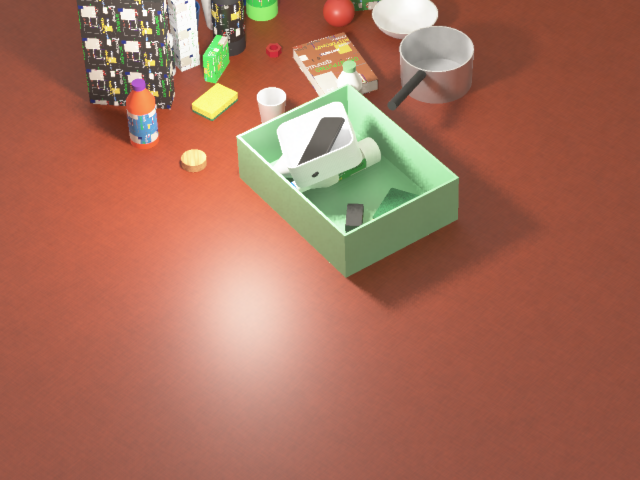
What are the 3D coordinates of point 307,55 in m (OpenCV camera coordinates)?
(-0.029, -0.431, 5.048)

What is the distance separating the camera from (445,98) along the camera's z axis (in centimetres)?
494.8

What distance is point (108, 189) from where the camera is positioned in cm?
477.4

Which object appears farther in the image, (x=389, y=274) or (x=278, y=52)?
(x=278, y=52)

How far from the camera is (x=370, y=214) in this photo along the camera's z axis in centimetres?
468.6

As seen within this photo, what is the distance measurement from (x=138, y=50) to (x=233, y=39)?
298 mm

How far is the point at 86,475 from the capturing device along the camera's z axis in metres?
4.17

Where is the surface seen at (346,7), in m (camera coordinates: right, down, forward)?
(0.063, -0.552, 5.131)

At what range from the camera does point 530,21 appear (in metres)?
5.17

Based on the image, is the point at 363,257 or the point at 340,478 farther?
the point at 363,257

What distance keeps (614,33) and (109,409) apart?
161.9 centimetres

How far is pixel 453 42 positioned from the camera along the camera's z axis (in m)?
5.03

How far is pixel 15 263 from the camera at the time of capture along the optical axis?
15.124ft

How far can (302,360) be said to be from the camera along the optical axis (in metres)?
4.38

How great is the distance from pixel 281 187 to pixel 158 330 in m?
0.43

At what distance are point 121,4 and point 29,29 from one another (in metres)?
0.50
